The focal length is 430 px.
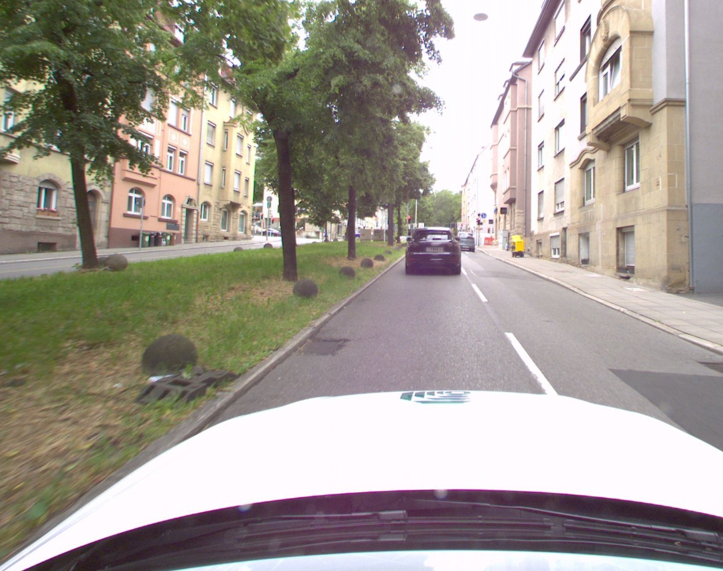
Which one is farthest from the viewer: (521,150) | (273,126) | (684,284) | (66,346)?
(521,150)

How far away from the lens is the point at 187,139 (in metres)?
33.1

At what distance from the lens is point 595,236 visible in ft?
53.0

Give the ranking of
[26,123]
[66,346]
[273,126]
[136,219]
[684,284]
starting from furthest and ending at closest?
[136,219], [684,284], [26,123], [273,126], [66,346]

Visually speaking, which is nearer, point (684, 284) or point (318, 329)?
point (318, 329)

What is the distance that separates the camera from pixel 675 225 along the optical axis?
10.7 metres

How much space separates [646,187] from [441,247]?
22.1 feet

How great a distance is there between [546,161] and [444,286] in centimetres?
1652

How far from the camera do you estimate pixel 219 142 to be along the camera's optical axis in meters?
37.6

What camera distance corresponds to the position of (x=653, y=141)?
37.5 ft

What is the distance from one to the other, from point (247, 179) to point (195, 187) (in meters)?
9.26

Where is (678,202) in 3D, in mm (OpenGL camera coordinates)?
(8885, 2233, -10702)

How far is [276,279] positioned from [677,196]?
1106 centimetres

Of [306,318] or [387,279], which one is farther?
[387,279]

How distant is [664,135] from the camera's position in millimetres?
10796

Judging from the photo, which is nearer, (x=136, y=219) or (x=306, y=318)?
(x=306, y=318)

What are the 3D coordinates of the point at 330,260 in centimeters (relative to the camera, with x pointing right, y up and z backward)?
(-111, 103, -1735)

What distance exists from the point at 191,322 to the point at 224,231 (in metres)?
35.0

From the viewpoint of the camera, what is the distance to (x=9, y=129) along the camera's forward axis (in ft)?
32.3

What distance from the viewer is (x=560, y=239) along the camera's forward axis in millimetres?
20917

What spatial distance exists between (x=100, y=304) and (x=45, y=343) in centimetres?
192

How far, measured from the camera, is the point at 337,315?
7900mm

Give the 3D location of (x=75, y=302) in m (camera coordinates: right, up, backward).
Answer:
(-4.00, -0.18, -7.03)
